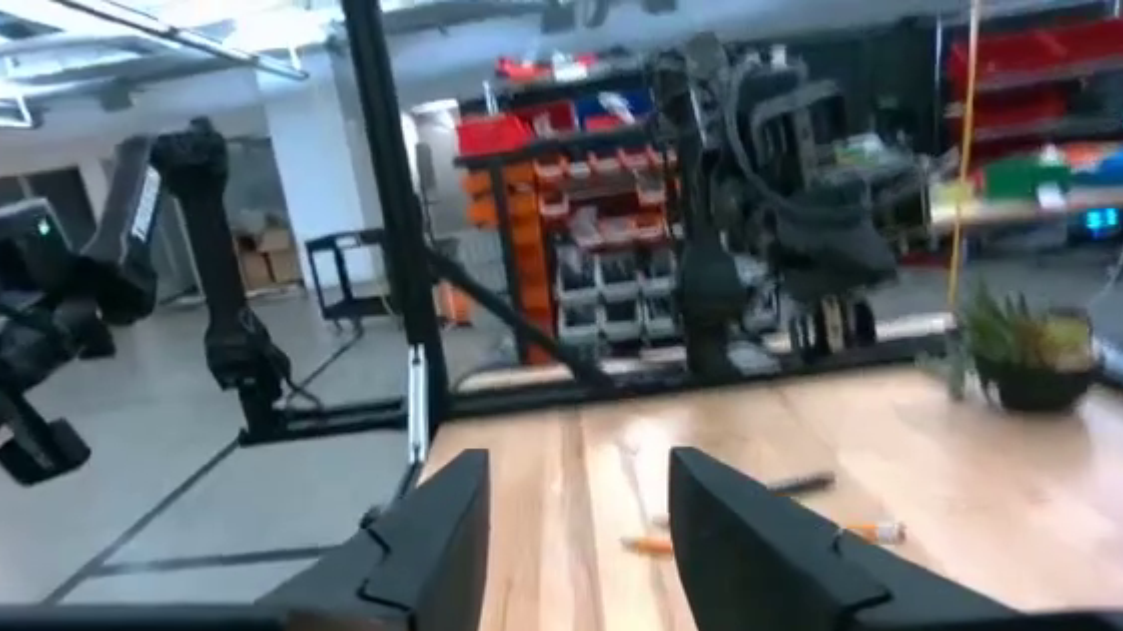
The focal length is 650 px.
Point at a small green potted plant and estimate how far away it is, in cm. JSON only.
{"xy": [1027, 347], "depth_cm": 60.5}
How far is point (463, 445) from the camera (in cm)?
77.6
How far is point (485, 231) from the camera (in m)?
2.815
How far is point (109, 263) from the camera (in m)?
0.597
